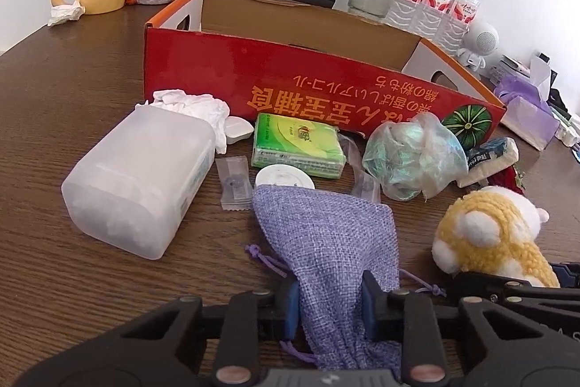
If the purple drawstring pouch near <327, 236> were pushed to the green packet, would it move closer to the viewer or farther from the viewer?
A. closer
B. farther
B
To reach the purple drawstring pouch in this image, which way should the green packet go vertically?
A. down
B. up
A
Down or up: in the picture, where is the cardboard box near <262, 53> compared with the green packet?
A. up
B. down
A
